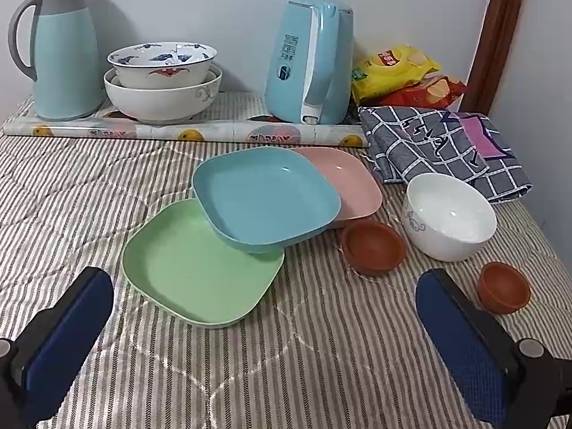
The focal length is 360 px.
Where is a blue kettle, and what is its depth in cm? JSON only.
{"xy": [312, 58], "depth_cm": 51.0}
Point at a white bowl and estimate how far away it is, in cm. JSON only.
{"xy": [449, 219], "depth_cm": 42.2}
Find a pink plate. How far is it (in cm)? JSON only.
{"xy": [361, 197], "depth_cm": 45.8}
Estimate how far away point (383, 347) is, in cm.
29.5
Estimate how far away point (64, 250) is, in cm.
35.0
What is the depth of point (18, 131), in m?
0.50
